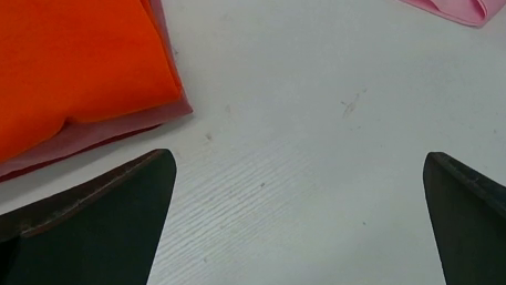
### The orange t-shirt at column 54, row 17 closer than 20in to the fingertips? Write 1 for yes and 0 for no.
1

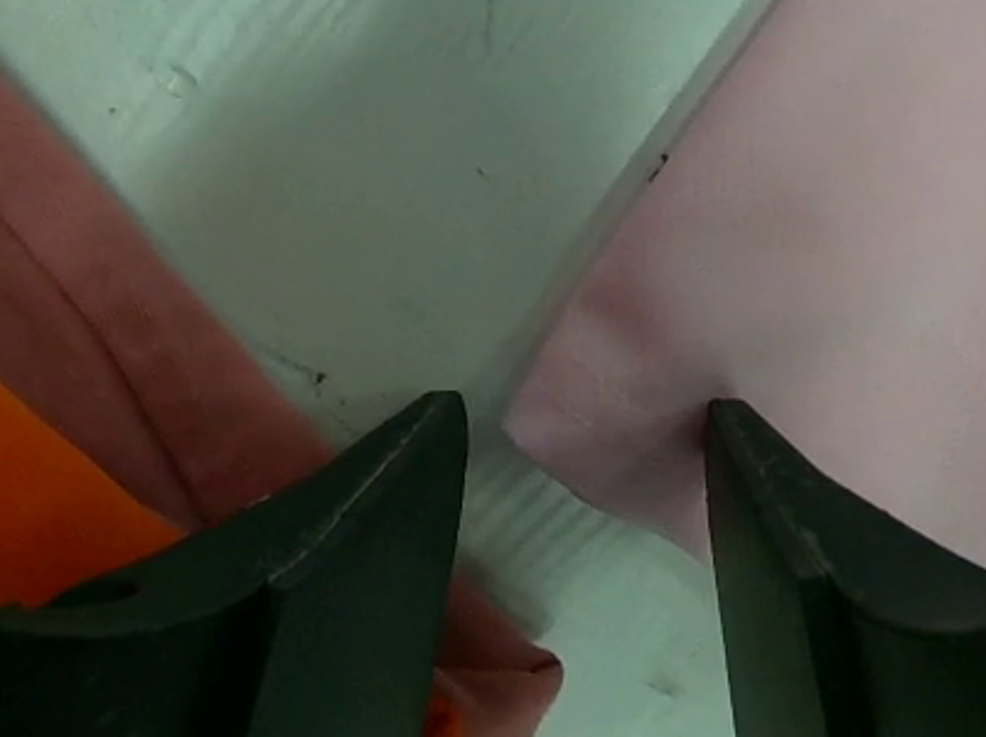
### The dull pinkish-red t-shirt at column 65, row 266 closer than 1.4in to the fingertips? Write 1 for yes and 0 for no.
0

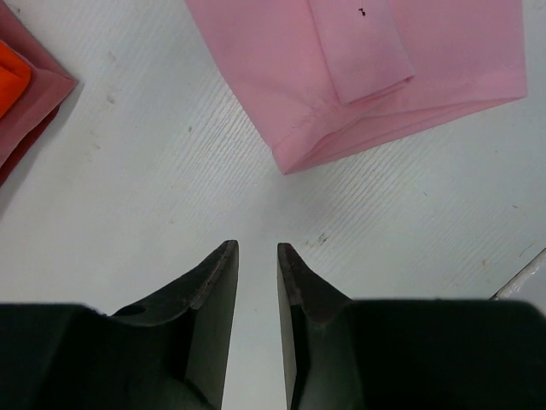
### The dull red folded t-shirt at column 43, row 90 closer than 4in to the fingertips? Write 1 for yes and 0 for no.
0

